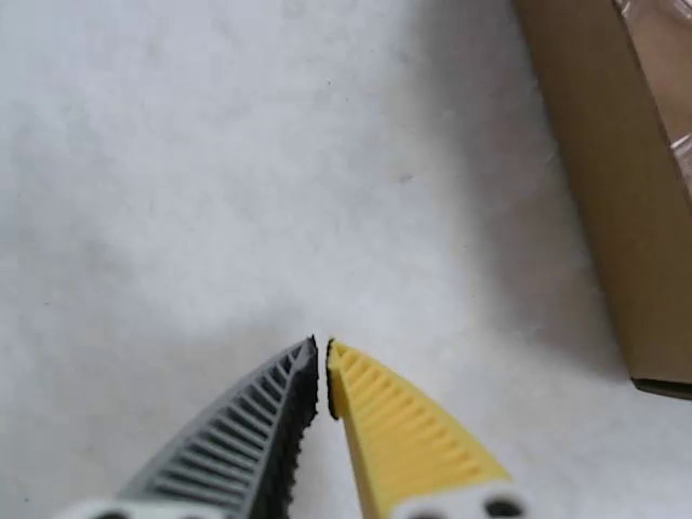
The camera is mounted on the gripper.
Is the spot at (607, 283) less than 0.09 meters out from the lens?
No

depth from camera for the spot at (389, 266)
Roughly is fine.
Around 0.17 meters

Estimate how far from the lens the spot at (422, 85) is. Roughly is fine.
Around 0.18 meters

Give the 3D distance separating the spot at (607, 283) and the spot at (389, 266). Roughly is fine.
Around 0.07 meters

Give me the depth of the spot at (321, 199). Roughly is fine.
Around 0.18 meters

